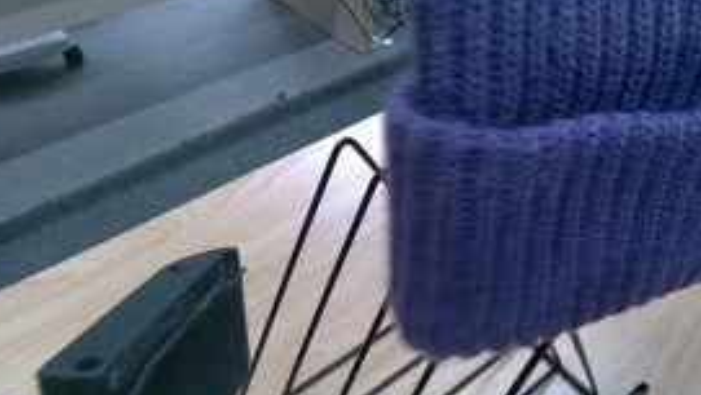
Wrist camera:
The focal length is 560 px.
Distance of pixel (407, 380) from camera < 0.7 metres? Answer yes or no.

Yes

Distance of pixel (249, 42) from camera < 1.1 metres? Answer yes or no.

No

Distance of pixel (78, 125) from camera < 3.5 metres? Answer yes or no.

Yes

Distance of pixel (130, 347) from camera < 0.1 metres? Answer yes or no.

Yes

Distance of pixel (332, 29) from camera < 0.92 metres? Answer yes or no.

No

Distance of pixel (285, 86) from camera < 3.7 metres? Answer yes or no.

Yes

